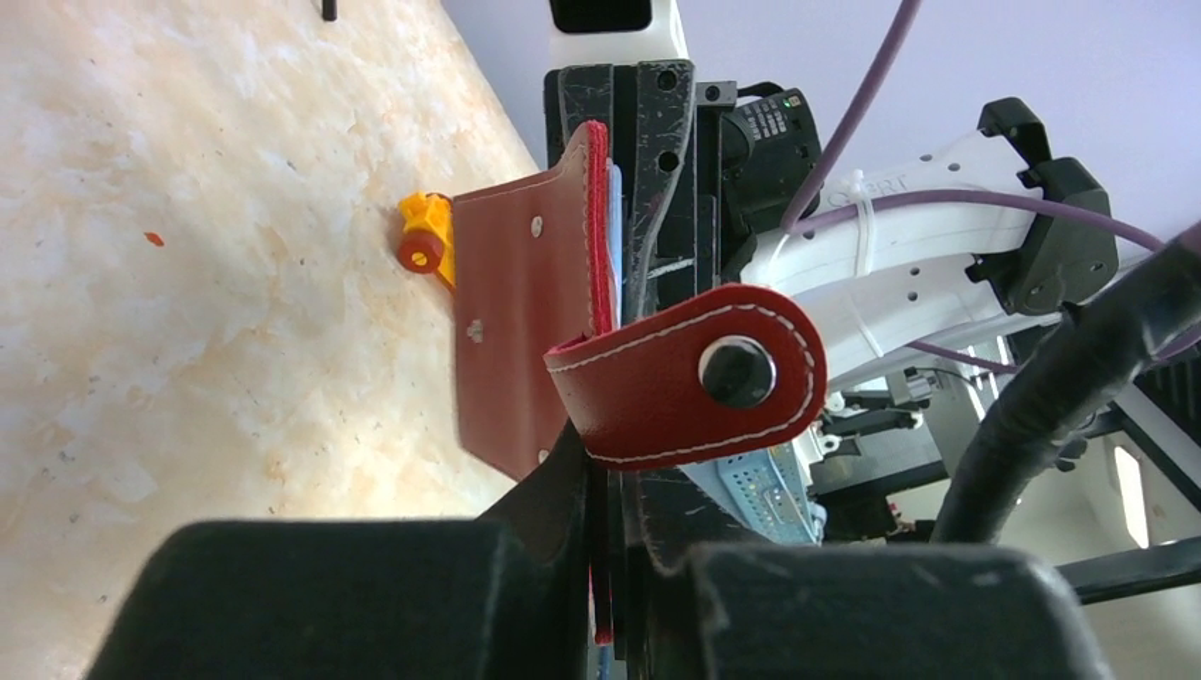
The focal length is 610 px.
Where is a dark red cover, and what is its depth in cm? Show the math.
Pixel: (652, 424)
Edge pixels: (578, 430), (819, 339)
Apparent span = √((819 − 578)² + (430 − 339)²) = 258 px
Physical span ≈ 4.0 cm
Distance = focal length × physical span / apparent span = 610 × 4.0 / 258 = 9.5 cm
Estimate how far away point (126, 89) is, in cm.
25.6
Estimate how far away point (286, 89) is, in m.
0.352
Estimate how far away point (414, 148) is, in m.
0.463
